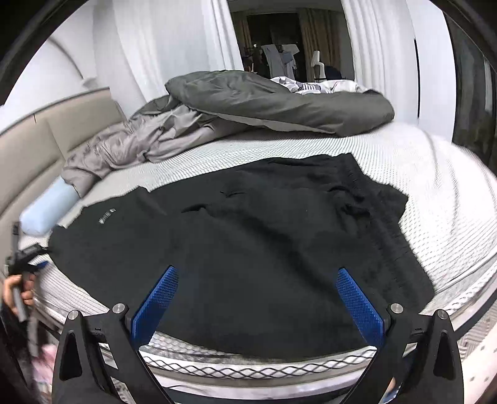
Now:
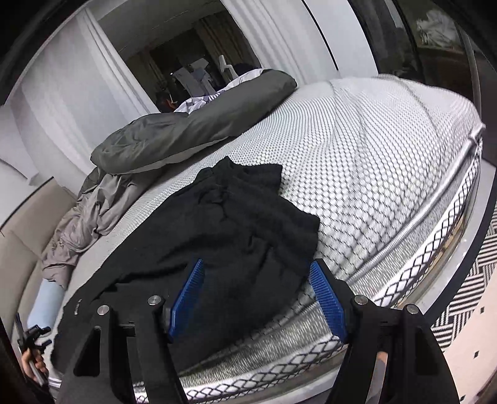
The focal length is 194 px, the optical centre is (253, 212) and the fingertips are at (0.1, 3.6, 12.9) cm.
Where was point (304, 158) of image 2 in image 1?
[414, 196]
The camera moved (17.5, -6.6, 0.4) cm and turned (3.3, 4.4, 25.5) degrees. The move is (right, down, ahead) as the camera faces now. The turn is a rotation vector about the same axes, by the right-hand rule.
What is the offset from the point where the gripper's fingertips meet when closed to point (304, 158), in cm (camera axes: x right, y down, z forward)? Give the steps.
In image 1: (414, 196)
Lens distortion: too large to triangulate
Estimated depth ≈ 31.2 cm
Right of the camera ≈ 8.6 cm
Down from the camera ≈ -9.2 cm
Offset = (right, down, depth) - fingertips = (8.6, -9.2, 31.2) - (0.1, 3.6, 12.9) = (8.5, -12.8, 18.3) cm
Would closing now pinch that exact spot? no
